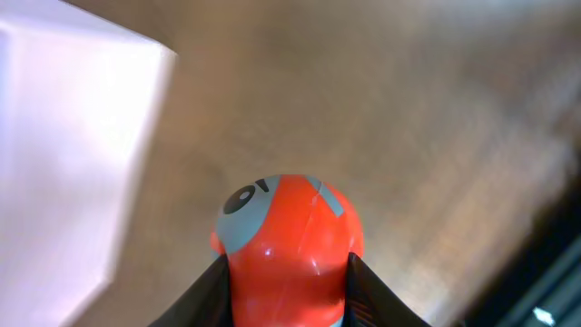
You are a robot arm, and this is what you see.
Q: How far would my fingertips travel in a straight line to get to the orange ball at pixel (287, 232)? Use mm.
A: 22 mm
